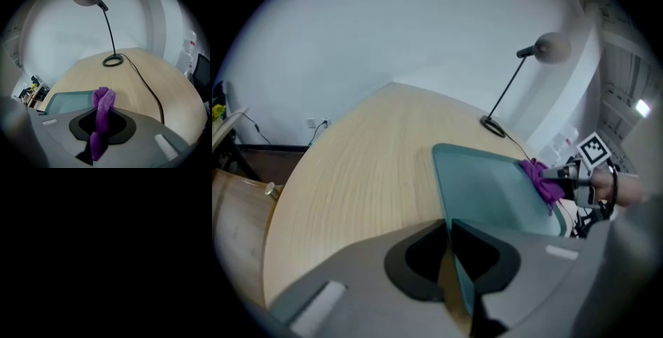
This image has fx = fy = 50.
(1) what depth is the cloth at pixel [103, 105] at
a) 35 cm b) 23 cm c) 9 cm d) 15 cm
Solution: c
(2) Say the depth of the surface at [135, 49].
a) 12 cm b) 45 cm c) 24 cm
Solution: b
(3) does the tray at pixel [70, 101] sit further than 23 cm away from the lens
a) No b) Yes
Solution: a
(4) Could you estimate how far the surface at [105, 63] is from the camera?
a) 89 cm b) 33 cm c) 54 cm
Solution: b
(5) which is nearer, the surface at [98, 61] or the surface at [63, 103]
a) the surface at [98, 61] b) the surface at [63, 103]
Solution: b
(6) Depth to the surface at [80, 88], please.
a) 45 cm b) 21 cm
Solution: b
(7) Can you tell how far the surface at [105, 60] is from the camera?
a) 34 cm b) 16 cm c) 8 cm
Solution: a
